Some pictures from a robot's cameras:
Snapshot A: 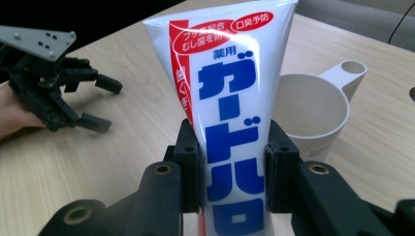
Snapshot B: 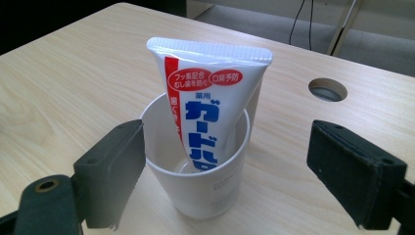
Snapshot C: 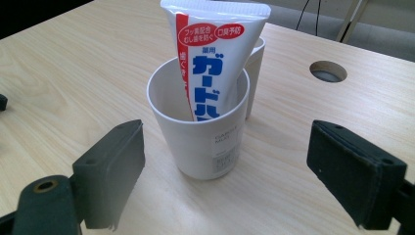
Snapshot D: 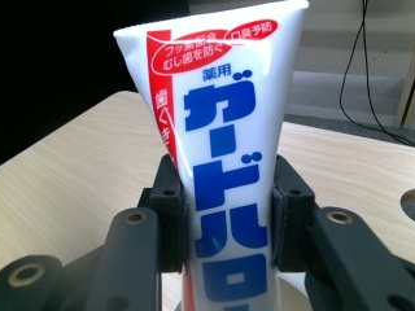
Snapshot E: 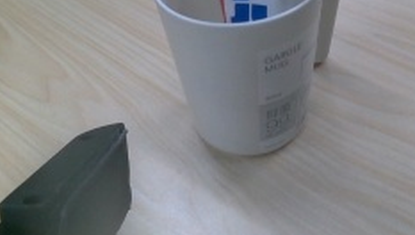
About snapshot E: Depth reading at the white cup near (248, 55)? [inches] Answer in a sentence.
The camera is separated from the white cup near (248, 55) by 6.1 inches.
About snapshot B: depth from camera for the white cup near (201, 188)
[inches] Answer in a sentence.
The white cup near (201, 188) has a depth from the camera of 5.1 inches.
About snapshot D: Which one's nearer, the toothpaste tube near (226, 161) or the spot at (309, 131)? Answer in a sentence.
The toothpaste tube near (226, 161) and the spot at (309, 131) differ in depth, and the closer of them is the toothpaste tube near (226, 161).
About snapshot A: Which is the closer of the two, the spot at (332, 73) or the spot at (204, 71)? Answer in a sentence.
Of the spot at (332, 73) and the spot at (204, 71), nearest the camera position is the spot at (204, 71).
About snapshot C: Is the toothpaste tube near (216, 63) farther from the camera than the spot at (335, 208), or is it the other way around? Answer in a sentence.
Between the toothpaste tube near (216, 63) and the spot at (335, 208), the object deeper in the scene is the spot at (335, 208).
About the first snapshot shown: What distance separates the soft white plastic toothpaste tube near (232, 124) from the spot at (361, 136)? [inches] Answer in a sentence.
As the crow flies, the soft white plastic toothpaste tube near (232, 124) to the spot at (361, 136) is 10.2 inches.
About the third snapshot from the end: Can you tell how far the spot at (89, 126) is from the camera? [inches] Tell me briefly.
The depth of the spot at (89, 126) is 10.3 inches.
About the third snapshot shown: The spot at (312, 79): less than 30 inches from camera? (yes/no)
Yes.
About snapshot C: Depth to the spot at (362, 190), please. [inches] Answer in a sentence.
The estimated depth of the spot at (362, 190) from the camera is 2.7 inches.
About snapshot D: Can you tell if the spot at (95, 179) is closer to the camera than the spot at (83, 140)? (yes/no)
Yes.
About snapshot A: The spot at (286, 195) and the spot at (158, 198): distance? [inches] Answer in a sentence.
The direct distance between the spot at (286, 195) and the spot at (158, 198) works out to 1.8 inches.
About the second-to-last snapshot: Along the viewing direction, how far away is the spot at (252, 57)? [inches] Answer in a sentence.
The estimated depth of the spot at (252, 57) from the camera is 2.9 inches.
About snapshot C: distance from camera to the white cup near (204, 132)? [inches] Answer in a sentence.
The white cup near (204, 132) is at a depth of 5.5 inches.
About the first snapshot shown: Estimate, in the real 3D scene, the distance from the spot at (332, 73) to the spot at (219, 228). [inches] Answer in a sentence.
The segment joining the spot at (332, 73) and the spot at (219, 228) has a length of 7.3 inches.
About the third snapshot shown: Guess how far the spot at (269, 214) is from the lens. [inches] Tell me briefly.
The spot at (269, 214) is at a depth of 7.3 inches.
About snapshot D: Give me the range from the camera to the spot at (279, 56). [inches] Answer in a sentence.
Measured from the camera, the spot at (279, 56) is 3.0 inches away.
